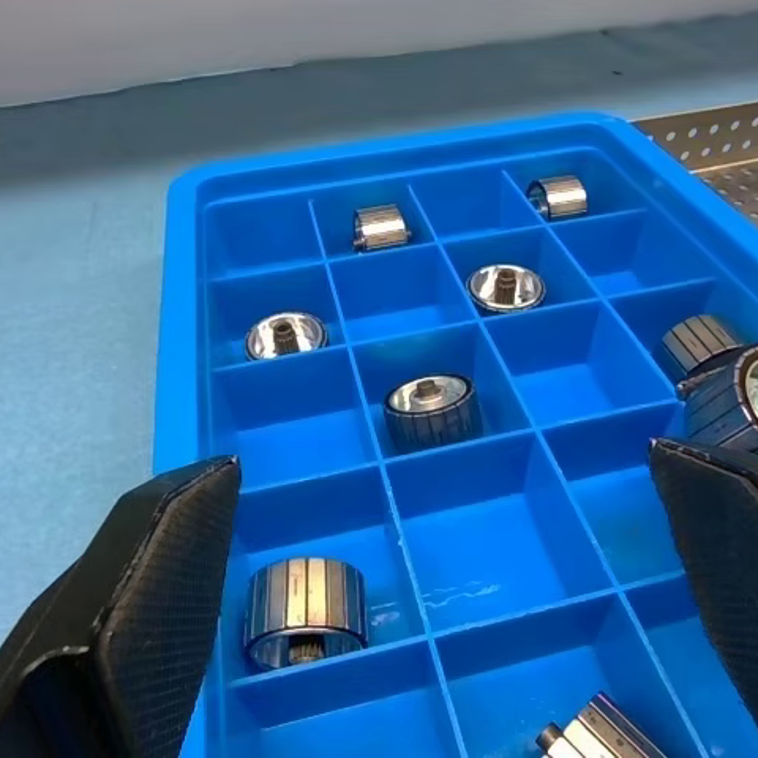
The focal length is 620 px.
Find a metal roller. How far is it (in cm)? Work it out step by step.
Position in the image: (308, 600)
Edge pixels: (246, 617), (366, 605)
Apparent size = sqrt((366 - 246)**2 + (617 - 605)**2) = 121 px
Physical size ~ 3.6 cm
Depth = focal length * physical size / apparent size = 620 * 3.6 / 121 = 18.4 cm
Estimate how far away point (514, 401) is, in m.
0.234
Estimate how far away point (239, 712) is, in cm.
16.6
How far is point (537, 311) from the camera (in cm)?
26.3
